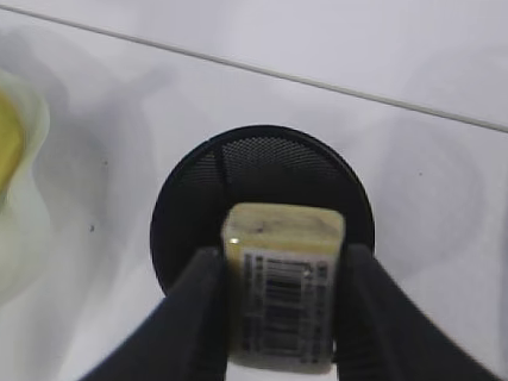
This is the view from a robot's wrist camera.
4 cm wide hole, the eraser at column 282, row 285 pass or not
Yep.
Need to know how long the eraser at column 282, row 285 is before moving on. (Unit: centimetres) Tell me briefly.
Looks like 3.2 cm.
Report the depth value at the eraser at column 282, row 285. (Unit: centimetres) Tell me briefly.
About 10.7 cm.
